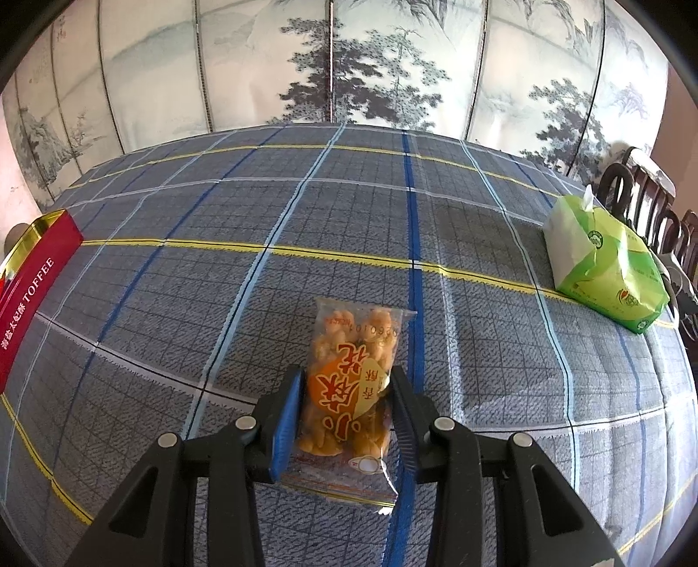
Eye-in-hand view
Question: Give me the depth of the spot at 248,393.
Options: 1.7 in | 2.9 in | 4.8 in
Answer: 4.8 in

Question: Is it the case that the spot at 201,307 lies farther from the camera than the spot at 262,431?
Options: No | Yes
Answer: Yes

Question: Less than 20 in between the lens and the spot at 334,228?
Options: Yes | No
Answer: Yes

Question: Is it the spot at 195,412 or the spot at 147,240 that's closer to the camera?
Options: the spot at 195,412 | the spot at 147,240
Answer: the spot at 195,412

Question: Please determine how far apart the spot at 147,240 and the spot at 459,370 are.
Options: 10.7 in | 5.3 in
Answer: 10.7 in

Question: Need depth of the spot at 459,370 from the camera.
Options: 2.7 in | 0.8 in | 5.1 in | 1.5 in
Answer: 5.1 in

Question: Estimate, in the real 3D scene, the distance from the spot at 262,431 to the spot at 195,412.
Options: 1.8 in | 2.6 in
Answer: 2.6 in

